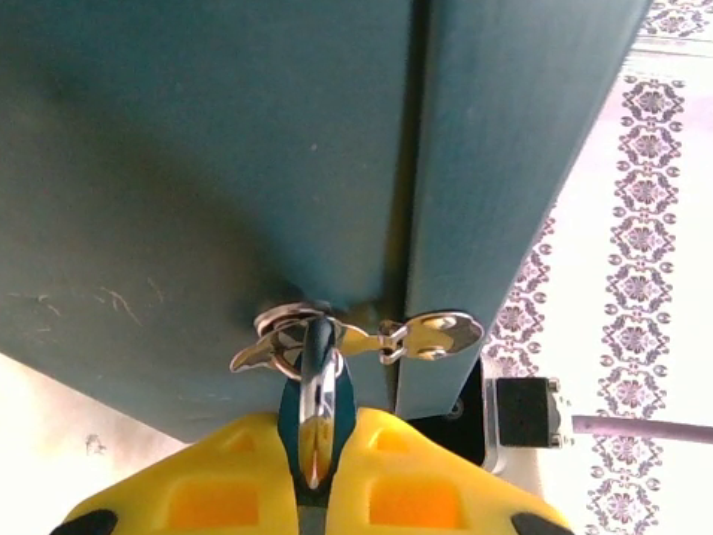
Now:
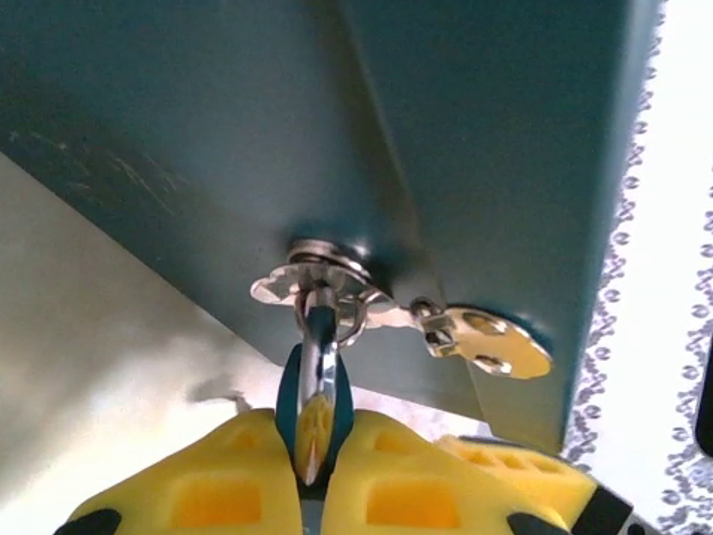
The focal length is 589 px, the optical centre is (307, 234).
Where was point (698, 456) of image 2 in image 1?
hidden
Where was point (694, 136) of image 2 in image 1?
hidden
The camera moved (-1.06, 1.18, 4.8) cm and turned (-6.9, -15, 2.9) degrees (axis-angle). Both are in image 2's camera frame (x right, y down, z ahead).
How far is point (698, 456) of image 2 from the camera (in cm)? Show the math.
Same point in image 1: hidden, so can't triangulate
Estimated depth ~ 54.7 cm
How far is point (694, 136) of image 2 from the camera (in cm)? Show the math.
Same point in image 1: hidden, so can't triangulate
Estimated depth ~ 58.8 cm
